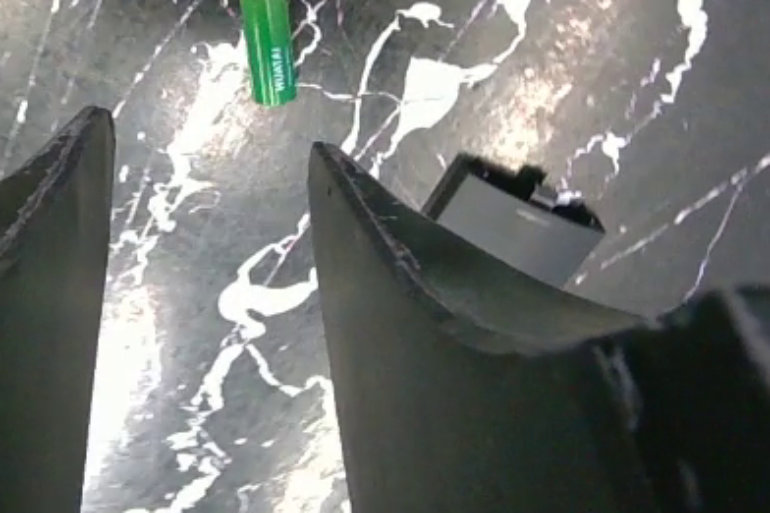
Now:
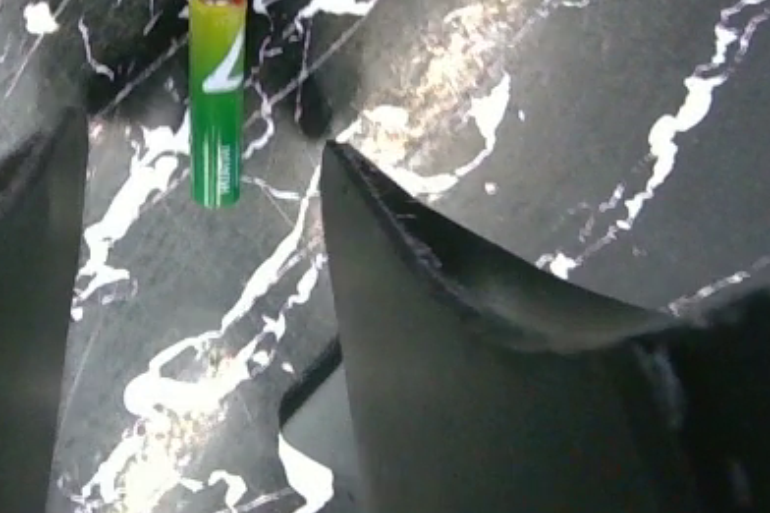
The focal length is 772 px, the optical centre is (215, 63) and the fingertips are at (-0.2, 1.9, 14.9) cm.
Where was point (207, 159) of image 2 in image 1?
[262, 63]
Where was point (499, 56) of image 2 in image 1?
out of view
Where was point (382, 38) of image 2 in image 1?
out of view
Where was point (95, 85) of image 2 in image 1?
[161, 10]
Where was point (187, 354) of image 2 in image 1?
[271, 259]
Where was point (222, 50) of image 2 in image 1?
out of view
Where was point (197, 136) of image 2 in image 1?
[251, 44]
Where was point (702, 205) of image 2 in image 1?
[744, 72]
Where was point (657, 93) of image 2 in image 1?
out of view
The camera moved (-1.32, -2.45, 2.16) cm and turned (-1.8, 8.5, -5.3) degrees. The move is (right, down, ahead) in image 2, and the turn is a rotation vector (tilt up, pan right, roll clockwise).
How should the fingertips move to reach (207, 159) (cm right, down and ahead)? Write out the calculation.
Same point in image 1: (262, 63)
Lens distortion: small
Without the rotation = (262, 63) rotated by (1.8, -8.5, 5.3) degrees = (148, 38)
Parallax in y = 38 - 159 = -121 px
Pixels from centre = 38 - 63 = -25 px
Depth = (focal length * move down - pixels from centre * move ahead) / parallax = (772 * (-2.45) - (-25) * 2.16) / (-121) = (-1891.4 - (-54)) / (-121) = -1837.4 / (-121) = 15.2 cm
Right of the camera = (x - centre x) * depth / focal length = (207 - 215) * 15.2 / 772 = -0.2 cm
Down from the camera = (y - centre y) * depth / focal length = (159 - 63) * 15.2 / 772 = 1.9 cm
From the fingertips = (right, down, depth) - fingertips = (-0.2, 1.9, 15.2) - (-0.2, 1.9, 14.9) = (0.0, 0.0, 0.3) cm
Would the fingertips close on that exact spot? yes
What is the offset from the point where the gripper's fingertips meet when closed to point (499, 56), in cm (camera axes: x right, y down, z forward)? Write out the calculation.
Same point in image 1: out of view, so can't triangulate
Depth ~ 15.0 cm
Right of the camera = (x - centre x) * depth / focal length = (499 - 215) * 15.0 / 772 = 5.5 cm
Down from the camera = (y - centre y) * depth / focal length = (56 - 63) * 15.0 / 772 = -0.1 cm
From the fingertips = (right, down, depth) - fingertips = (5.5, -0.1, 15.0) - (-0.2, 1.9, 14.9) = (5.7, -2.0, 0.1) cm
Would the fingertips close on that exact spot? no
